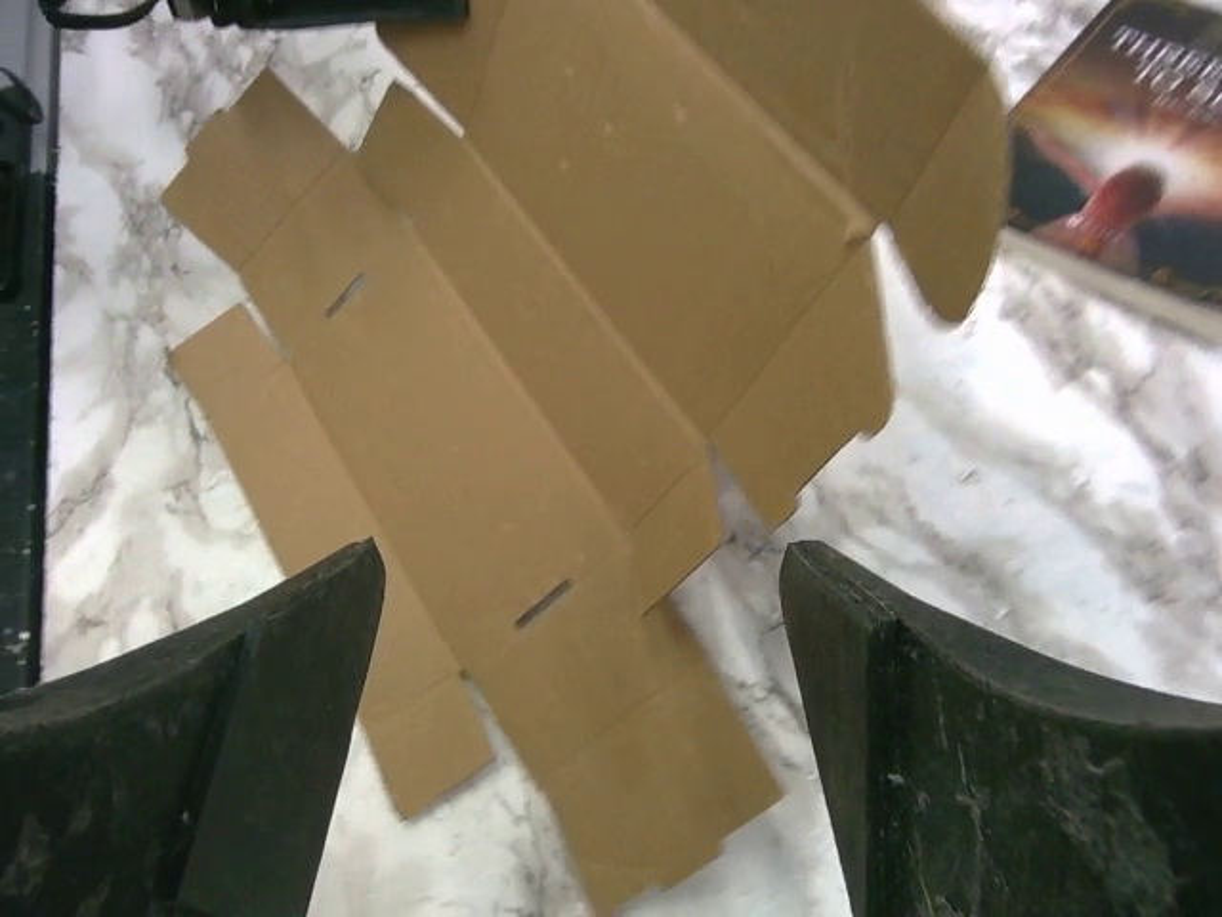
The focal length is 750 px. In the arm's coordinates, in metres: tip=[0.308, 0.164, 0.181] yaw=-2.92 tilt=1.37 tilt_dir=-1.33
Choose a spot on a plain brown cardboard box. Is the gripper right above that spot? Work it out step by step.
Plain brown cardboard box: at (524, 314)
Where the gripper would land: (634, 693)
Offset right in the picture ≈ -0.037 m
Offset up in the picture ≈ 0.141 m
Picture right, in the arm's axes = (cos(yaw), sin(yaw)) = (cos(-2.92), sin(-2.92)) = (-0.976, -0.220)
Picture up, in the arm's axes = (-sin(yaw), cos(yaw)) = (0.220, -0.976)
Move = offset right * picture right + offset up * picture up = -0.037 * (-0.976, -0.220) + 0.141 * (0.220, -0.976) = (0.067, -0.129) m
Target = tip + move = (0.308, 0.164) + (0.067, -0.129) = (0.375, 0.035) m
Distance to move = sqrt(0.067^2 + (-0.129)^2) = 0.145 m
Lined up (within 0.02 m)? 0.145 >= 0.02, so no
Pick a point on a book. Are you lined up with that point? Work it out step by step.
Book: at (1117, 128)
Where the gripper would land: (634, 693)
Offset right in the picture ≈ 0.259 m
Offset up in the picture ≈ 0.274 m
Picture right, in the arm's axes = (cos(yaw), sin(yaw)) = (cos(-2.92), sin(-2.92)) = (-0.976, -0.220)
Picture up, in the arm's axes = (-sin(yaw), cos(yaw)) = (0.220, -0.976)
Move = offset right * picture right + offset up * picture up = 0.259 * (-0.976, -0.220) + 0.274 * (0.220, -0.976) = (-0.193, -0.324) m
Target = tip + move = (0.308, 0.164) + (-0.193, -0.324) = (0.115, -0.160) m
Distance to move = sqrt((-0.193)^2 + (-0.324)^2) = 0.377 m
Lined up (within 0.02 m)? 0.377 >= 0.02, so no
